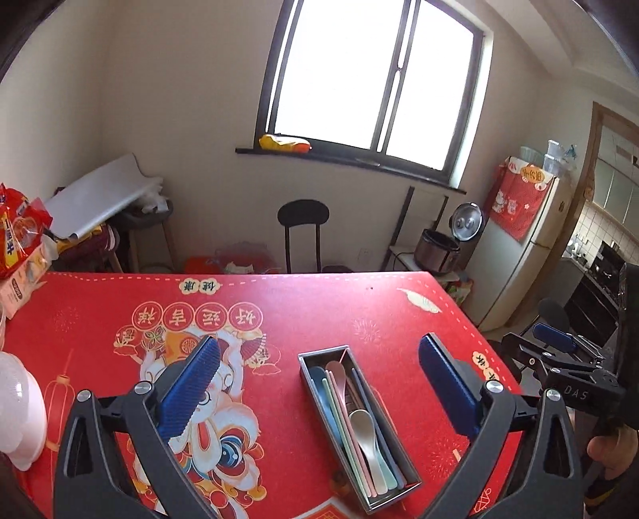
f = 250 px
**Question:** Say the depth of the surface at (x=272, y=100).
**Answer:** 102.7 centimetres or so.

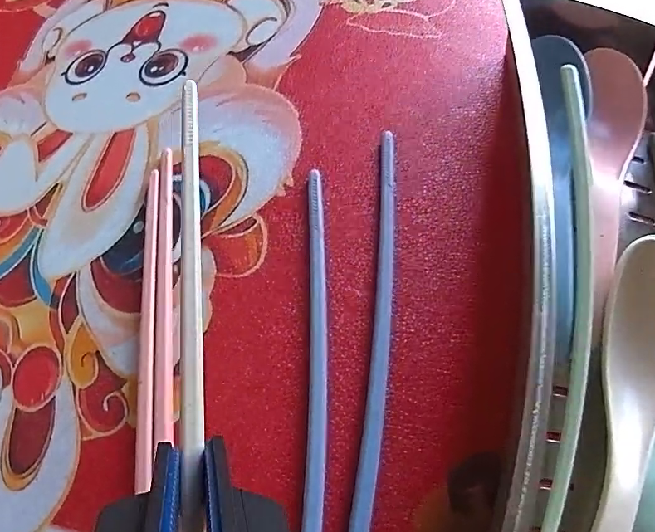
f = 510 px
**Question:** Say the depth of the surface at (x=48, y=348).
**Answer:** 18.6 centimetres or so.

